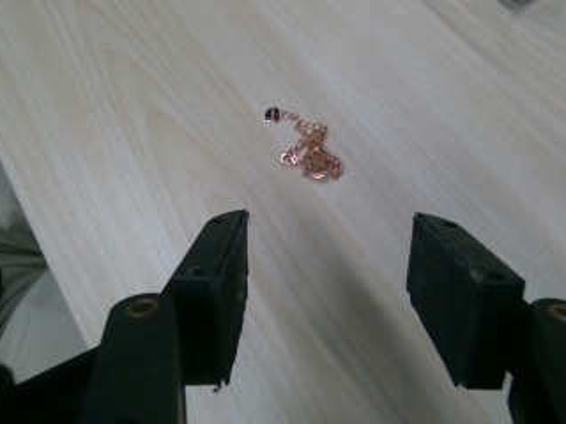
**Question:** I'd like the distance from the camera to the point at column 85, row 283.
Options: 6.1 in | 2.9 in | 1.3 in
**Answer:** 6.1 in

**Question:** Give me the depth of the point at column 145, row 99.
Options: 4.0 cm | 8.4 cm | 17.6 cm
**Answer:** 17.6 cm

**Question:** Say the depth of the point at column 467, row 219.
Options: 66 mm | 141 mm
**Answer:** 141 mm

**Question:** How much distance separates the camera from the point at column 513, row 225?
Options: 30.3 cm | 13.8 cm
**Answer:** 13.8 cm

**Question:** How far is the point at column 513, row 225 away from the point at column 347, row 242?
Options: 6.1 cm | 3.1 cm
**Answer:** 6.1 cm

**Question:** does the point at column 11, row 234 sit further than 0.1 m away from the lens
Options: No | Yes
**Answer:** Yes

